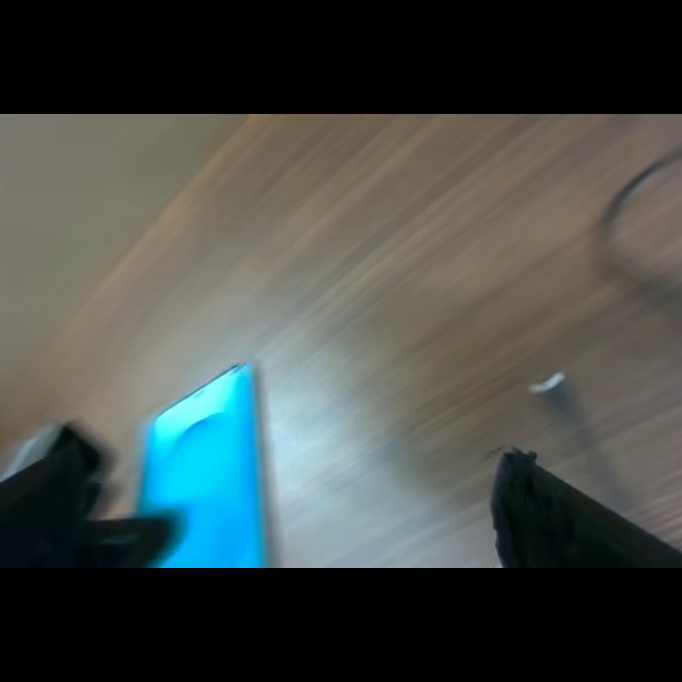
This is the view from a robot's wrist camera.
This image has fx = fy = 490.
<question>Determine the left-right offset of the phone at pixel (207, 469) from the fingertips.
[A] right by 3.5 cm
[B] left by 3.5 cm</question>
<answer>[B] left by 3.5 cm</answer>
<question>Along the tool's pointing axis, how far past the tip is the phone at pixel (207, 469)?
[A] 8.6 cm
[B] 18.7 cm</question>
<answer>[A] 8.6 cm</answer>
